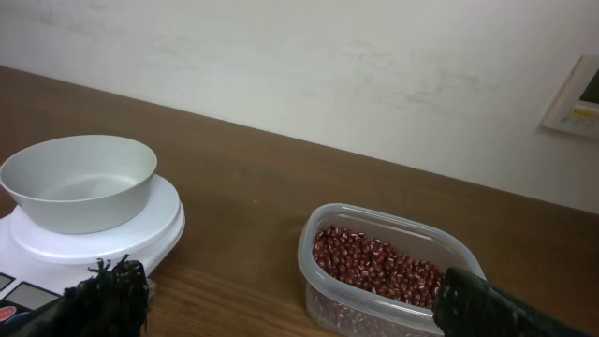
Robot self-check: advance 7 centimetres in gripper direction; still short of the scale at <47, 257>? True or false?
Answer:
True.
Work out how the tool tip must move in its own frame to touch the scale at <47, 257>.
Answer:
Left: 20.5 centimetres, down: 9.8 centimetres, forward: 12.0 centimetres.
